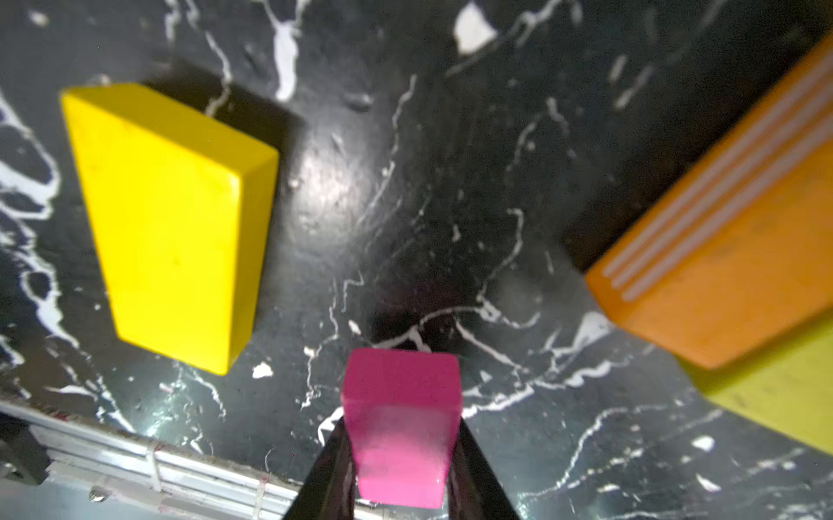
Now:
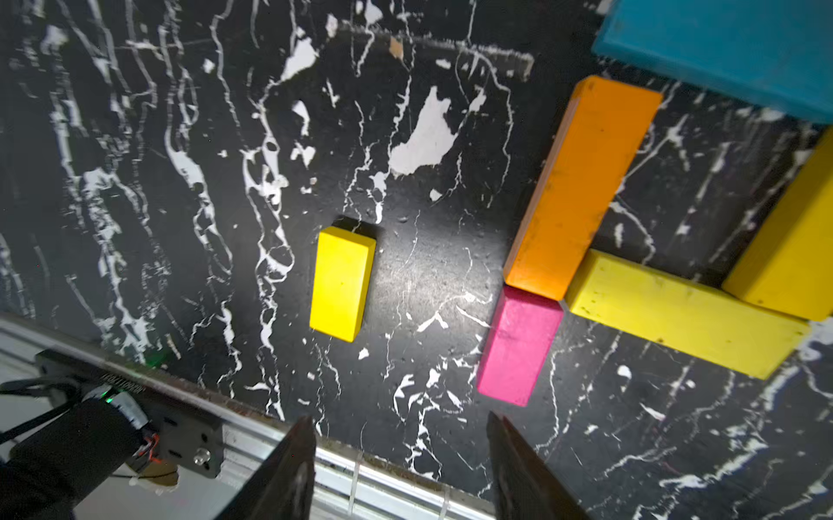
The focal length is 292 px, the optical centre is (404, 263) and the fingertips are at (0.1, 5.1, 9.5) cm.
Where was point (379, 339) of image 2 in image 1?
[292, 356]
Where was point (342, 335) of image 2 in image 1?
[207, 366]
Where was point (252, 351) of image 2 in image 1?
[34, 340]
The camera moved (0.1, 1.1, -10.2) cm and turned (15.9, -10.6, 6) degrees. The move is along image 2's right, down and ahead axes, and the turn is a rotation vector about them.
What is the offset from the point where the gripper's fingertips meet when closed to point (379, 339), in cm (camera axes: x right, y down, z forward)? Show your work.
Same point in image 1: (292, 356)
Lens distortion: small
With the camera's turn undone = (292, 356) rotated by (-15.9, 10.6, -6) degrees = (355, 459)
Disparity in y = 459 − 339 = 120 px
Pixels from centre = 459 − 263 = 196 px
Depth = (focal length × move down − pixels from centre × move ahead) / disparity = (292 × 1.1 − 196 × (-10.2)) / 120 = (321.2 − (-1999.2)) / 120 = 2320.4 / 120 = 19.3 cm
Right of the camera ≈ -1.7 cm
Down from the camera ≈ 4.7 cm
Offset = (right, down, depth) − fingertips = (-1.7, 4.7, 19.3) − (0.1, 5.1, 9.5) = (-1.8, -0.4, 9.8) cm
Between the fingers? no
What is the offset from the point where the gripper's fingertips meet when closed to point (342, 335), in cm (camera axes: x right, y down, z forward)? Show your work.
Same point in image 1: (207, 366)
Lens distortion: small
With the camera's turn undone = (207, 366) rotated by (-15.9, 10.6, -6) degrees = (271, 472)
Disparity in y = 472 − 335 = 137 px
Pixels from centre = 472 − 263 = 209 px
Depth = (focal length × move down − pixels from centre × move ahead) / disparity = (292 × 1.1 − 209 × (-10.2)) / 137 = (321.2 − (-2131.8)) / 137 = 2453 / 137 = 17.9 cm
Right of the camera ≈ -3.8 cm
Down from the camera ≈ 4.1 cm
Offset = (right, down, depth) − fingertips = (-3.8, 4.1, 17.9) − (0.1, 5.1, 9.5) = (-3.9, -1.0, 8.4) cm
Between the fingers? no
